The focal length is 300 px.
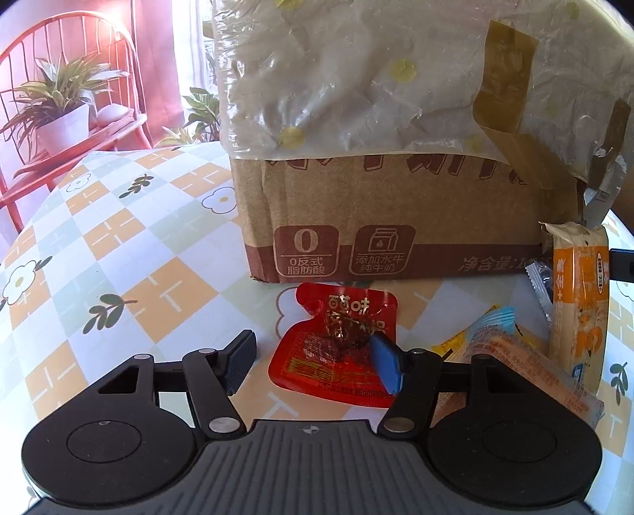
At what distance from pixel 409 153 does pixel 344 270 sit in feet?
0.287

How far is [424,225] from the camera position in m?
0.158

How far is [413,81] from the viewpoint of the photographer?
0.096 m

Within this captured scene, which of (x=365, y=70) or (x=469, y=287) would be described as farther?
(x=469, y=287)

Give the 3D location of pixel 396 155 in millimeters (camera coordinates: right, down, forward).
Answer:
(39, -51, 125)

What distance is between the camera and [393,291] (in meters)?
0.194

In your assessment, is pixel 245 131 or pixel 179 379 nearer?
pixel 179 379

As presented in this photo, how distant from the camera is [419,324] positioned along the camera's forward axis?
0.582ft

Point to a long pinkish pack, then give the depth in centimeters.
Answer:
(534,372), 10.3 centimeters

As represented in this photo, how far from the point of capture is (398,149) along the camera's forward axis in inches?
4.54

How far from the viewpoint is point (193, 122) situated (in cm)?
72.8

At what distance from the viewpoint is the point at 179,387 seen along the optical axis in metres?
0.088

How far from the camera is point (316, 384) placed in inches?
5.57

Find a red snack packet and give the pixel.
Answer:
[332, 356]

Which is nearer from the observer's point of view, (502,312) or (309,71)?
(309,71)

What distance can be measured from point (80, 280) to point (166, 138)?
647mm

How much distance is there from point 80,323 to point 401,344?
223 mm

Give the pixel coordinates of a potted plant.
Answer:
[60,107]

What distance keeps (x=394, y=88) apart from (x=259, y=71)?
53mm

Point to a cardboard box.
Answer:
[395,213]

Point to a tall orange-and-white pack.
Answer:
(581,309)

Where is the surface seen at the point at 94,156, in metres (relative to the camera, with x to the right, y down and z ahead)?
(-0.357, -0.185, 0.366)
